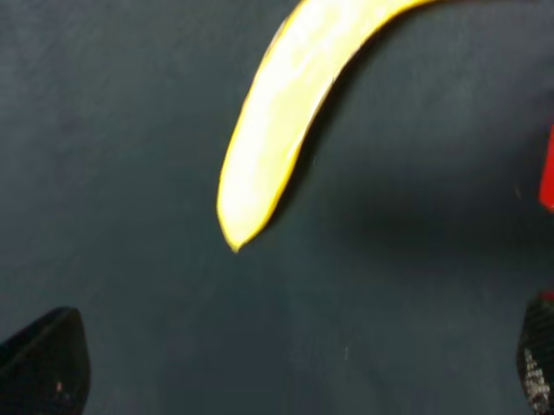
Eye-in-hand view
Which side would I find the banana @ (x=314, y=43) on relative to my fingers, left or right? right
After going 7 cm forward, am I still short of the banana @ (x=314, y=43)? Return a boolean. True
